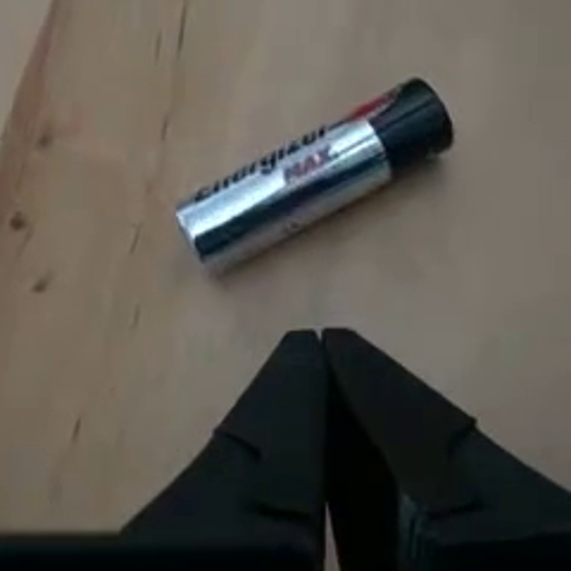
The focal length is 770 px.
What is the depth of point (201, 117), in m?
0.15
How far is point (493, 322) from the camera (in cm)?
12.7
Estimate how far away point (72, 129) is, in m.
0.15
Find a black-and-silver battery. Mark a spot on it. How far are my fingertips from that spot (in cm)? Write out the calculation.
Where the fingertips would meet: at (309, 367), depth ≈ 11.0 cm
Black-and-silver battery: at (289, 189), depth ≈ 13.2 cm
Forward = object depth - fingertip depth = 13.2 - 11.0 = 2.2 cm
Right of the fingertips ≈ -0.1 cm
Down from the fingertips ≈ -2.7 cm
Straight-line distance = √(forward² + right² + down²) = √(2.2² + (-0.1)² + (-2.7)²) = 3.5 cm
